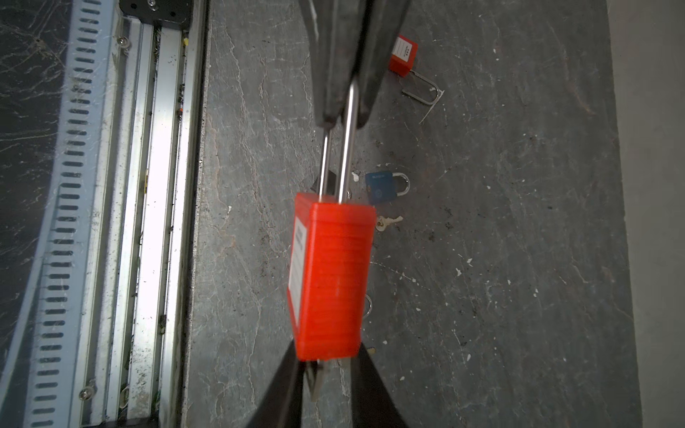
Printing this photo line by line beginning at the top, would the red padlock at (330, 281) start printing later than the blue padlock at (381, 186)?
=> yes
In OpenGL-style texture coordinates with v = 0 at the bottom of the image, which has the smaller v, the blue padlock at (381, 186) or the silver key at (314, 381)?
=> the silver key
If a loop walks image rows from top to bottom, which of the red padlock at (330, 281) or the silver key at (314, 381) does it hit last?
=> the silver key
